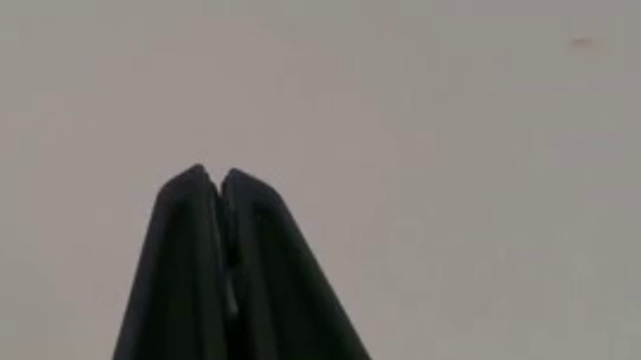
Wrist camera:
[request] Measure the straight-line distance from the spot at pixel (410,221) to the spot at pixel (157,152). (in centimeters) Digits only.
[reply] 13.2
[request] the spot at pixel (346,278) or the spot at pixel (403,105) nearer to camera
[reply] spot at pixel (346,278)
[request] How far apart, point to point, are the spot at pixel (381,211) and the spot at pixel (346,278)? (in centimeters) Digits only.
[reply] 4.8
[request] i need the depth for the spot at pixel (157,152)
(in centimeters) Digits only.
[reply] 39.3
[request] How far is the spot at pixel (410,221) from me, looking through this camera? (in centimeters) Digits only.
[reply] 39.7
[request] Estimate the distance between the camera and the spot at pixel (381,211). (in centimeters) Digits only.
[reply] 39.8
